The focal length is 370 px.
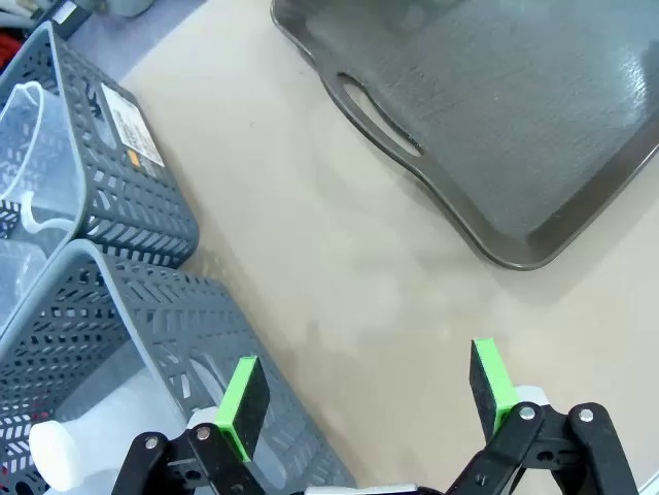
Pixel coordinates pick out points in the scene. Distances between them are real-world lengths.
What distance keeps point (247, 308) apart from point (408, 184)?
14.4 centimetres

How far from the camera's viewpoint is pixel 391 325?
0.792ft

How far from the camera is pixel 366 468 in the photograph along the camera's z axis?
0.771 ft

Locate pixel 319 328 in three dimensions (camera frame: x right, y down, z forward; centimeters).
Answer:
(-0.9, 5.1, 25.3)

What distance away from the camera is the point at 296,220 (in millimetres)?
264

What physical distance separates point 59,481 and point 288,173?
24.8 centimetres

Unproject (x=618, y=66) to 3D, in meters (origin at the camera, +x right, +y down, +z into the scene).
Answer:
(0.228, -0.150, 0.209)

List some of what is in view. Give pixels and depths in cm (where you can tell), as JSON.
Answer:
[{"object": "clear beaker", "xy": [36, 155]}, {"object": "whitish flask", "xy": [62, 454], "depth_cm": 13.0}]

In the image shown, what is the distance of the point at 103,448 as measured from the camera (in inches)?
11.02

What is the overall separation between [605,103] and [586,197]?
86 mm

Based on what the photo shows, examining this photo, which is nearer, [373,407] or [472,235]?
[472,235]

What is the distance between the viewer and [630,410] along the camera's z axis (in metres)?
0.19

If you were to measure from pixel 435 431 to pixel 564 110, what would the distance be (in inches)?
9.56

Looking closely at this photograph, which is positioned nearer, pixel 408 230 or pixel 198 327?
pixel 198 327

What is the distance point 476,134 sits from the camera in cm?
23.4

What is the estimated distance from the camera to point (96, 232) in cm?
16.9

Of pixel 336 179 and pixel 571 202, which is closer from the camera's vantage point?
pixel 571 202

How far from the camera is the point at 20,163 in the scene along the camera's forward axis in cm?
23.9
